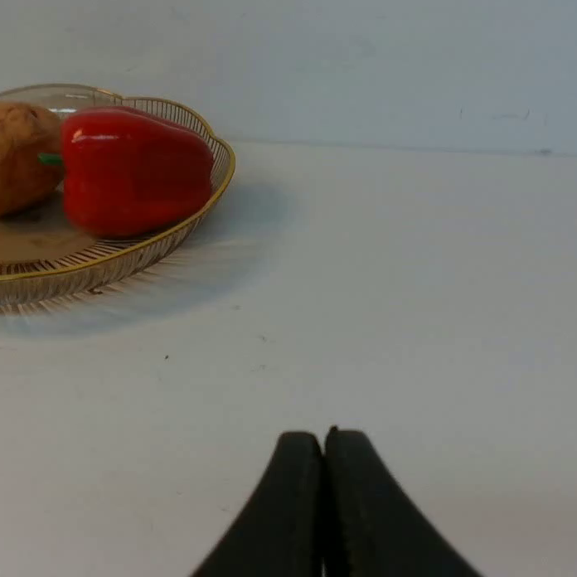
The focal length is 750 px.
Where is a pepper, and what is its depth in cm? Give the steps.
Pixel: (137, 159)
Opposite edges: (65, 172), (210, 172)
Apparent size = 210 - 65 = 145 px
Real size: about 8.2 cm
Distance from the camera = focal length * real size / apparent size = 750 * 8.2 / 145 = 42.4 cm
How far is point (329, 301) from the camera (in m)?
0.41
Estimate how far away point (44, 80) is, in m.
0.56
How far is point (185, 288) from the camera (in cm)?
41.2
